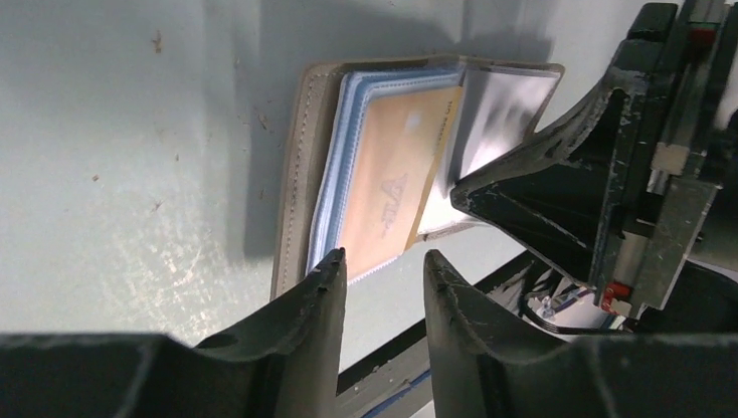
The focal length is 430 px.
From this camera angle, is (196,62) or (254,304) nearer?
(196,62)

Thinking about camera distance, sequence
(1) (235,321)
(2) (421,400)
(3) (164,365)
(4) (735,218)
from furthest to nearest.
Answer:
(2) (421,400), (1) (235,321), (4) (735,218), (3) (164,365)

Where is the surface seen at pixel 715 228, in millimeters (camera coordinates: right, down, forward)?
(106, 6, 127)

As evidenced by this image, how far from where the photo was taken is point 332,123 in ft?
0.492

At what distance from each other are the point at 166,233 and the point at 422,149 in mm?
101

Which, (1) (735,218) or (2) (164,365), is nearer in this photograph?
(2) (164,365)

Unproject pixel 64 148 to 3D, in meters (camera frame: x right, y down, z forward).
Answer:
(-0.079, -0.016, 0.115)

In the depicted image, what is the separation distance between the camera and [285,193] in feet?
0.536

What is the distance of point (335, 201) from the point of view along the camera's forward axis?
0.531 ft

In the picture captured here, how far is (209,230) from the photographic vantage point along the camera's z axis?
15.6 cm

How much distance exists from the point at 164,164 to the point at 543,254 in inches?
6.13

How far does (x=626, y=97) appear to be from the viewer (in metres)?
0.121

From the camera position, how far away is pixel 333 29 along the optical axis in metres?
0.140

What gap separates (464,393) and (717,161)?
8.9 cm

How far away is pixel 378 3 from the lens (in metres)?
0.144

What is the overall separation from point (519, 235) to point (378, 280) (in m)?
0.082

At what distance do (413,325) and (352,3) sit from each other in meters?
0.223

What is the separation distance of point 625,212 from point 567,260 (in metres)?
0.048

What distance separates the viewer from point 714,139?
0.102 m

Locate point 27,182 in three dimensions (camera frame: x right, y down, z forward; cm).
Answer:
(-8.8, -0.7, 11.4)

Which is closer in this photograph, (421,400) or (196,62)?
(196,62)

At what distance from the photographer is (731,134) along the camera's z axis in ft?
0.337

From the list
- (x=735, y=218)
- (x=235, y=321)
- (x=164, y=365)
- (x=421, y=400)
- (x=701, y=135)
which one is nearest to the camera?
(x=164, y=365)
